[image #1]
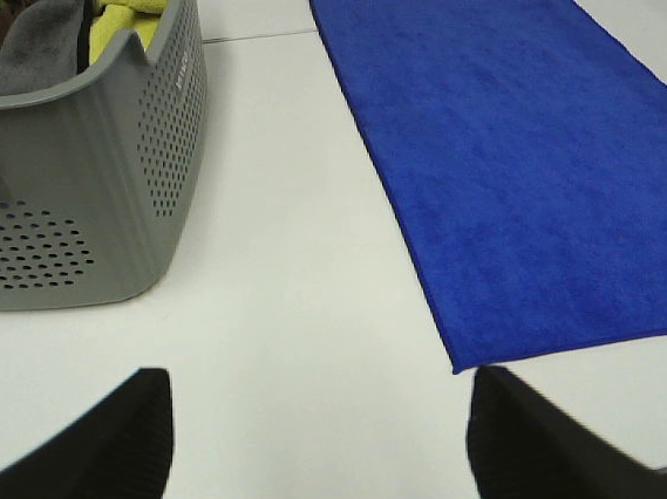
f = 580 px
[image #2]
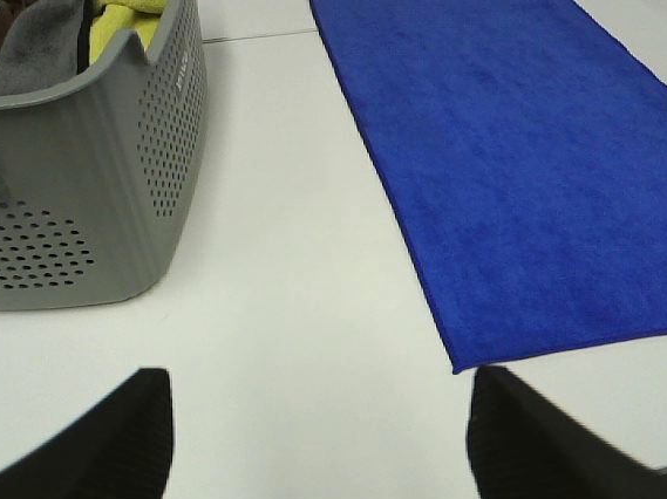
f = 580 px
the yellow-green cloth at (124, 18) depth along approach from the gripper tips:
0.401 m
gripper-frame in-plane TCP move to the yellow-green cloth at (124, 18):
0.149 m left and 0.084 m up
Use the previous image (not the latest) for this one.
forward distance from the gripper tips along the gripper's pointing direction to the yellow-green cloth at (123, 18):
0.399 m
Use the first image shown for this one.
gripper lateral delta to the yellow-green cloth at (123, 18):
0.150 m left
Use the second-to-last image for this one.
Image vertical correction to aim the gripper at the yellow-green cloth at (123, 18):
up
